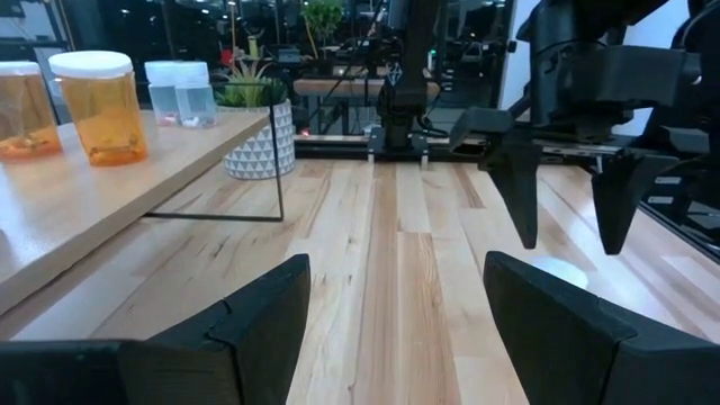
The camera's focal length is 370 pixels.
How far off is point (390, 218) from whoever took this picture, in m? 0.508 m
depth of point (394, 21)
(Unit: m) 0.603 m
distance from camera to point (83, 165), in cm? 26.1 cm
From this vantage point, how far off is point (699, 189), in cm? 69.5 cm
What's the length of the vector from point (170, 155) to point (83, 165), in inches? 2.2 in
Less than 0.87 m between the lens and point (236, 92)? yep
